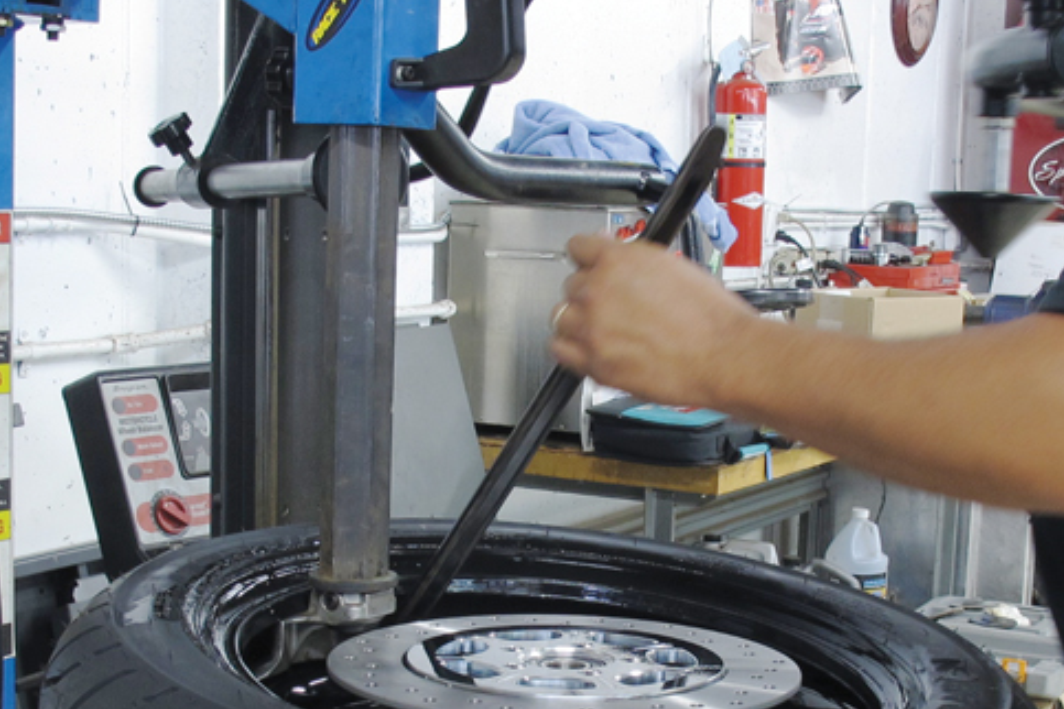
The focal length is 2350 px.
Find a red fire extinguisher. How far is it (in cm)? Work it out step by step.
Location: (743, 166)
Opposite edges: (741, 64), (747, 271)
Size in pixels = sqrt((747 - 741)**2 + (271 - 64)**2) = 207 px
True size ~ 35.0 cm
Distance from the camera = focal length * true size / size in pixels = 2350 * 35.0 / 207 = 397.3 cm
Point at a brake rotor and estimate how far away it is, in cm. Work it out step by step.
Location: (565, 672)
Opposite edges: (327, 663), (798, 681)
Size in pixels = sqrt((798 - 327)**2 + (681 - 663)**2) = 471 px
True size ~ 34.7 cm
Distance from the camera = focal length * true size / size in pixels = 2350 * 34.7 / 471 = 173.1 cm
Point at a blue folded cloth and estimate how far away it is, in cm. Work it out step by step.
Location: (602, 146)
Opposite edges: (516, 108), (739, 234)
Size in pixels = sqrt((739 - 516)**2 + (234 - 108)**2) = 256 px
True size ~ 34.8 cm
Distance from the camera = focal length * true size / size in pixels = 2350 * 34.8 / 256 = 319.5 cm
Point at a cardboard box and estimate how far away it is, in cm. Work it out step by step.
Location: (884, 313)
Opposite edges: (796, 311), (961, 313)
Size in pixels = sqrt((961 - 796)**2 + (313 - 311)**2) = 165 px
True size ~ 26.2 cm
Distance from the camera = focal length * true size / size in pixels = 2350 * 26.2 / 165 = 373.2 cm
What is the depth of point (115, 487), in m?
2.40
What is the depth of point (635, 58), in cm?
388.0
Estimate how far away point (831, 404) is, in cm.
143.9
